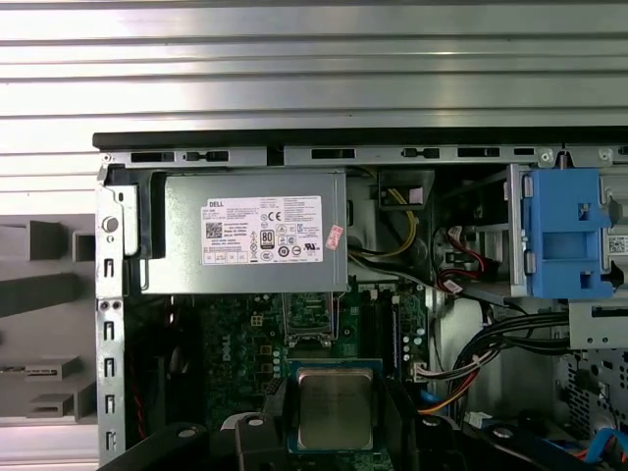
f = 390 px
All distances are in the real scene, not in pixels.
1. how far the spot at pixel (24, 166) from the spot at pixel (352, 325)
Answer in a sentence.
I'd say 38.3 centimetres.
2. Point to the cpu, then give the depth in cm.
(334, 406), 15.1 centimetres
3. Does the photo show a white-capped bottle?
No.
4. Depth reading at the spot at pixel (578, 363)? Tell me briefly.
38.5 centimetres.
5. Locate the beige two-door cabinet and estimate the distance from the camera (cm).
I don't see a beige two-door cabinet.
